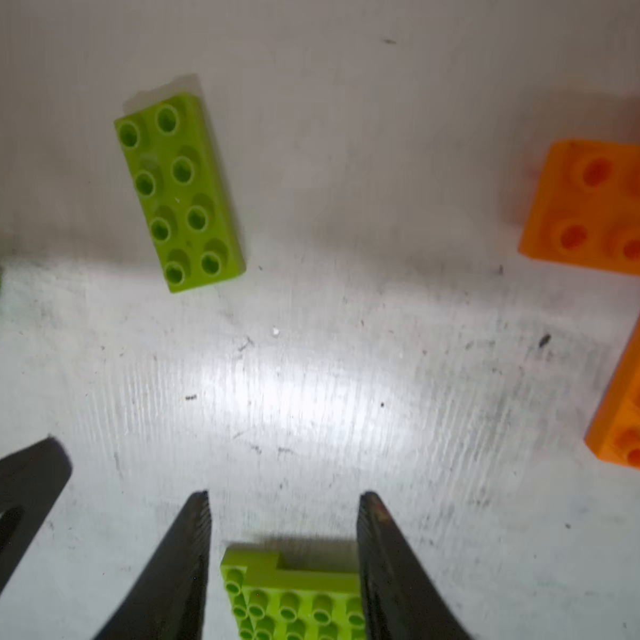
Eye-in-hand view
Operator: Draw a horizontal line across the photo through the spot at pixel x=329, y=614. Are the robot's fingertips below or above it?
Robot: Above.
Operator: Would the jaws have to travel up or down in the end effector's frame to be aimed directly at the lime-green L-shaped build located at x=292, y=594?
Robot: Down.
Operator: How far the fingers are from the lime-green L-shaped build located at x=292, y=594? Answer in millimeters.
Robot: Approximately 114 mm.
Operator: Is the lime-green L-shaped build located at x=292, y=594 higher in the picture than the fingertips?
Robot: No.
